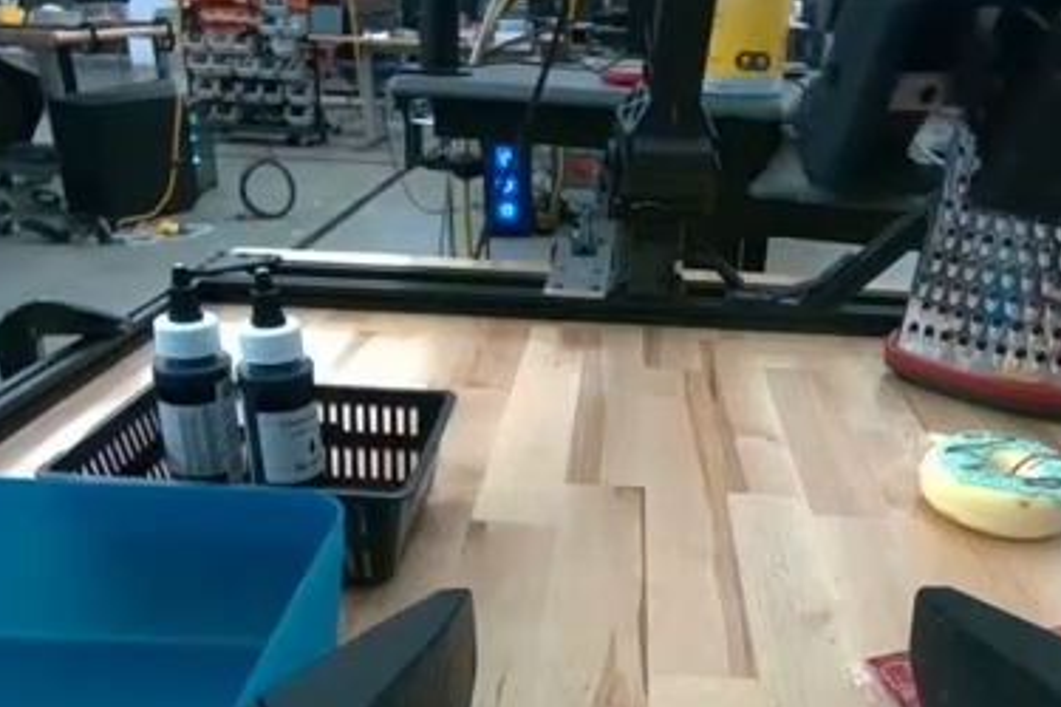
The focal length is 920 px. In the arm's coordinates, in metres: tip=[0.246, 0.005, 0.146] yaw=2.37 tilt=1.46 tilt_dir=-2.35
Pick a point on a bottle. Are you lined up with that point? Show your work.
Bottle: at (278, 366)
Where the gripper would land if lowered vertically: below the image
Error right in the image ≈ -0.158 m
Error up in the image ≈ 0.294 m
Image right, in the arm's axes = (cos(yaw), sin(yaw)) = (cos(2.37), sin(2.37)) = (-0.717, 0.697)
Image up, in the arm's axes = (-sin(yaw), cos(yaw)) = (-0.697, -0.717)
Move = error right × image right + error up × image up = -0.158 × (-0.717, 0.697) + 0.294 × (-0.697, -0.717) = (-0.092, -0.321) m
Target = tip + move = (0.246, 0.005) + (-0.092, -0.321) = (0.154, -0.316) m
Length of the move = √((-0.092)² + (-0.321)²) = 0.334 m
Lined up (within 0.02 m)? 0.334 ≥ 0.02, so no
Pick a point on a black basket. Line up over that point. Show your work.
Black basket: at (386, 422)
Where the gripper would land if lowered vertically: below the image
Error right in the image ≈ -0.122 m
Error up in the image ≈ 0.335 m
Image right, in the arm's axes = (cos(yaw), sin(yaw)) = (cos(2.37), sin(2.37)) = (-0.717, 0.697)
Image up, in the arm's axes = (-sin(yaw), cos(yaw)) = (-0.697, -0.717)
Move = error right × image right + error up × image up = -0.122 × (-0.717, 0.697) + 0.335 × (-0.697, -0.717) = (-0.146, -0.325) m
Target = tip + move = (0.246, 0.005) + (-0.146, -0.325) = (0.100, -0.320) m
Length of the move = √((-0.146)² + (-0.325)²) = 0.356 m
Lined up before moving (within 0.02 m)? 0.356 ≥ 0.02, so no
